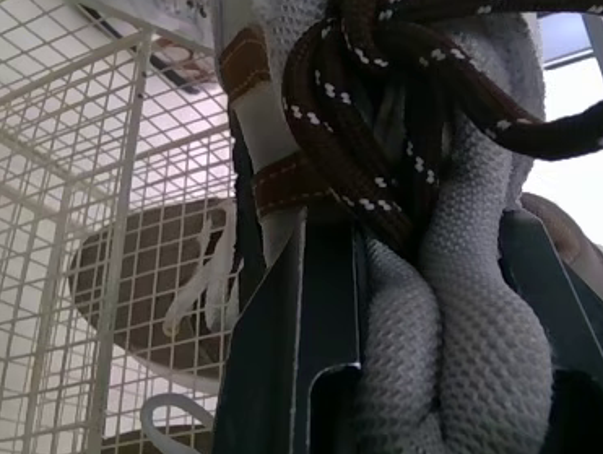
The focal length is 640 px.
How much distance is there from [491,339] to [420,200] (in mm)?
18

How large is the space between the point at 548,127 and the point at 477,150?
12 mm

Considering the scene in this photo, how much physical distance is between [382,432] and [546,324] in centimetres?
1.9

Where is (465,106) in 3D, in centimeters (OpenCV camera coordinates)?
(1.7, -1.3, 6.4)

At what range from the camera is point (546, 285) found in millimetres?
65

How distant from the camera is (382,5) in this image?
0.226 ft

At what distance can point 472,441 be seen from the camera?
57 mm

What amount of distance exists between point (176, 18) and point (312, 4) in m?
0.474

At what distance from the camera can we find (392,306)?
0.063m

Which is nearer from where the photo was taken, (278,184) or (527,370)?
(527,370)

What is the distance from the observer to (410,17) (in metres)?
0.068

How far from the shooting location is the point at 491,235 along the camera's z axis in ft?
0.219

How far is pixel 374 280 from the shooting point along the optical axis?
0.067m

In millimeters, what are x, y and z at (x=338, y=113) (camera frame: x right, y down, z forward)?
(4, -13, 70)

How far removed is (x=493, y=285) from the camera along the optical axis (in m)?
0.062

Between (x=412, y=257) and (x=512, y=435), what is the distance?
0.071 ft

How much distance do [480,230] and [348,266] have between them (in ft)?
0.048

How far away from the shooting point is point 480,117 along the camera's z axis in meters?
0.063

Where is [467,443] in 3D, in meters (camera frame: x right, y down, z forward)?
(0.015, 0.020, 0.057)
